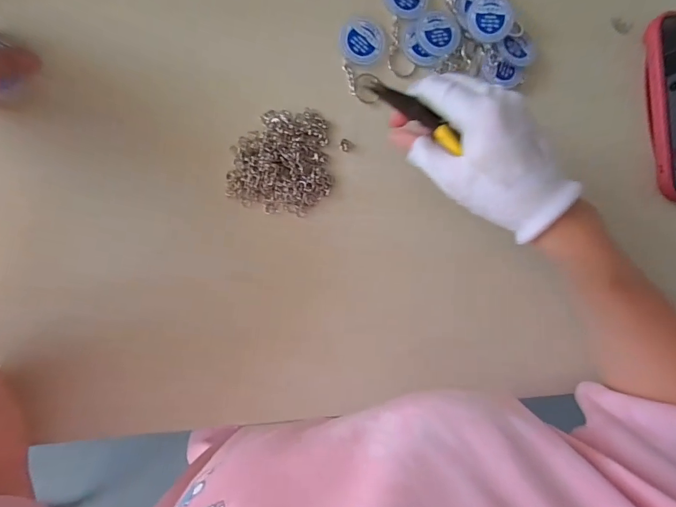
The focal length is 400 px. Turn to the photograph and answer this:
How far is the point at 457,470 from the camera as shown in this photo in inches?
7.94

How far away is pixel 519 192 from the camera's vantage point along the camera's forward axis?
24.8 centimetres

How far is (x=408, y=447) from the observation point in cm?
22.0

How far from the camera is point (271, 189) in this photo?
31.0 centimetres

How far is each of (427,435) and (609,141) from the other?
63.3 cm

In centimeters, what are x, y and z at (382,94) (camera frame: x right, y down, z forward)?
(2.9, -10.3, 25.9)

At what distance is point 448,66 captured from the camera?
33.1cm

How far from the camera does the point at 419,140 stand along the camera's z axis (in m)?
0.28

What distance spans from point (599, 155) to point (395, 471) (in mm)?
660

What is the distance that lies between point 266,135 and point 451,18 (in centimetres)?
18.3

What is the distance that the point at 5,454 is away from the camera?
0.879ft

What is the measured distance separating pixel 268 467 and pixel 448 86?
25.9cm

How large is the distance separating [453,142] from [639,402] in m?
0.22

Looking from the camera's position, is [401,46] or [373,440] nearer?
[373,440]

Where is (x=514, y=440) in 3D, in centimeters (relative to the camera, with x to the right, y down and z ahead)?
(9.7, 10.3, 21.9)

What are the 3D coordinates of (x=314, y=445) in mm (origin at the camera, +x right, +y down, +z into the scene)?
(-15, 119, 251)

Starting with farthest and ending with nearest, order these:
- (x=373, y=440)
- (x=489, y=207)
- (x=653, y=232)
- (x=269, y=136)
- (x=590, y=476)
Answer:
1. (x=653, y=232)
2. (x=269, y=136)
3. (x=489, y=207)
4. (x=373, y=440)
5. (x=590, y=476)

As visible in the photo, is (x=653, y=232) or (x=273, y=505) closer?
(x=273, y=505)

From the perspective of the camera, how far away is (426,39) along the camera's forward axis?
1.073 feet

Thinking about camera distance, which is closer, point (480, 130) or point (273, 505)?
point (273, 505)

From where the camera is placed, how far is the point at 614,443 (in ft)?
0.82

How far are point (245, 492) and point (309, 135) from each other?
244 millimetres

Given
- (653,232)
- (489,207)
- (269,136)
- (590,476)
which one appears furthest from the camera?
(653,232)
